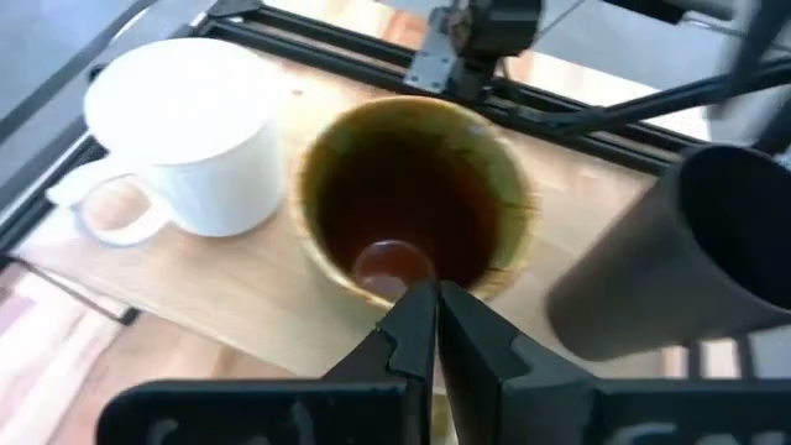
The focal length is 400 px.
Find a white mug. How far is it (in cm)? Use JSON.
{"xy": [182, 99], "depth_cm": 19.8}
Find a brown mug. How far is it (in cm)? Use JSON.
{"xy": [413, 209], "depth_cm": 23.4}
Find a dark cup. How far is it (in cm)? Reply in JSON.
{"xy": [680, 279], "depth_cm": 15.6}
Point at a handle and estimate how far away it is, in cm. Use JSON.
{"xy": [92, 174], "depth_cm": 18.7}
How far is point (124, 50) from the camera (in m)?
1.67
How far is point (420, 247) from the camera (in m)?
0.25
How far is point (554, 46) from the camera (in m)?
1.85
